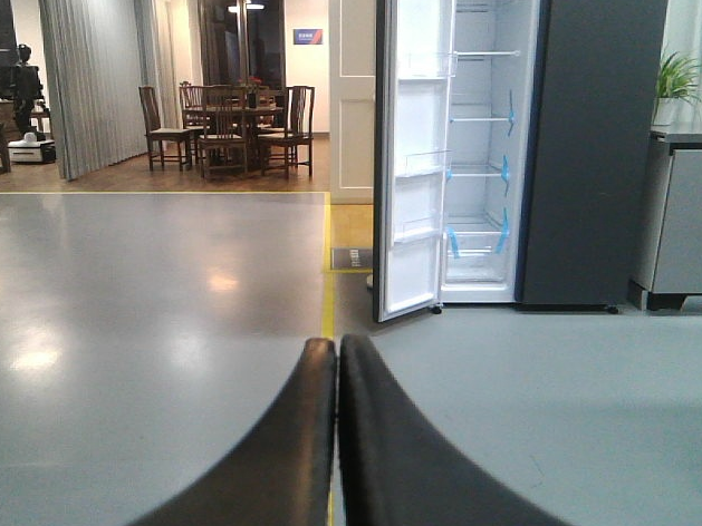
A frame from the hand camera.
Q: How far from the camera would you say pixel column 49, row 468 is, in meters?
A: 1.496 m
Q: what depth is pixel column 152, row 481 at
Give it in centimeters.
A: 144.9 cm
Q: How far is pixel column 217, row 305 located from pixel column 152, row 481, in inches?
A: 46.9 in
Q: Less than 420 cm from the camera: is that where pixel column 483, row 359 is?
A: Yes
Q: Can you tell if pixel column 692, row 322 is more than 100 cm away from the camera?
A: Yes
